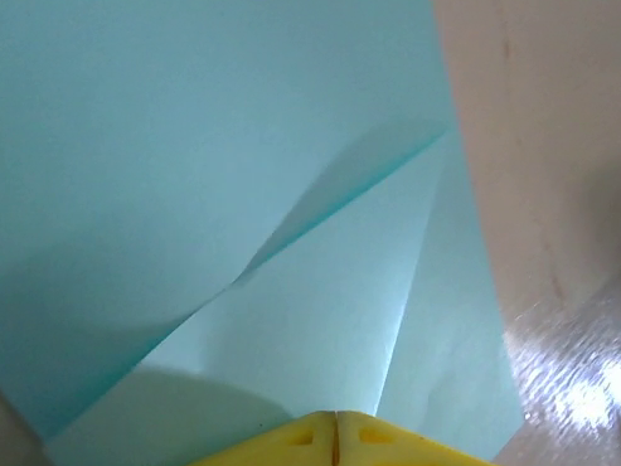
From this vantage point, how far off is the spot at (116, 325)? approx. 7.5 centimeters
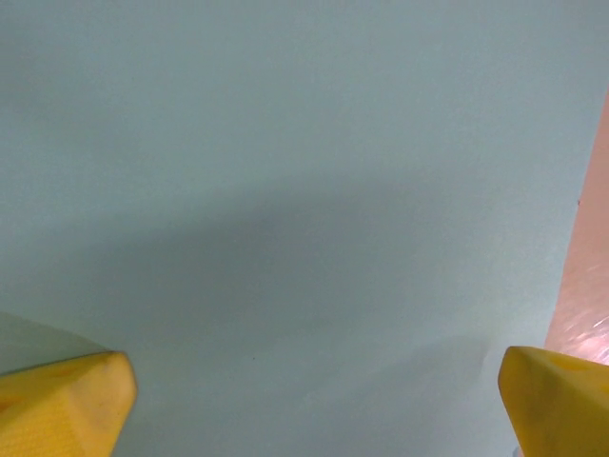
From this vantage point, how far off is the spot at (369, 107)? approx. 8.3 centimeters
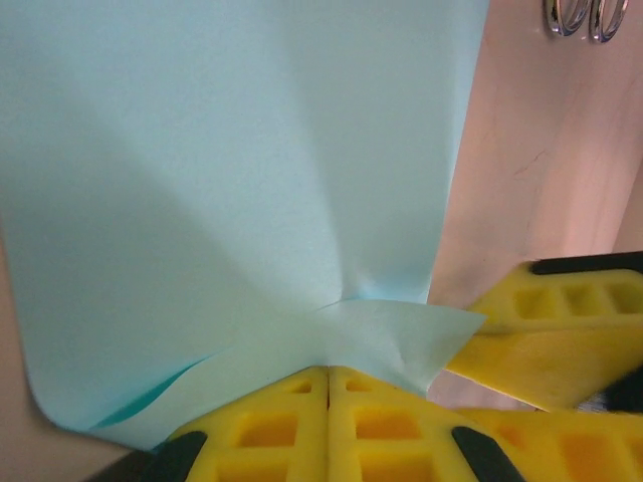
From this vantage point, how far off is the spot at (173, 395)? approx. 6.3 centimeters
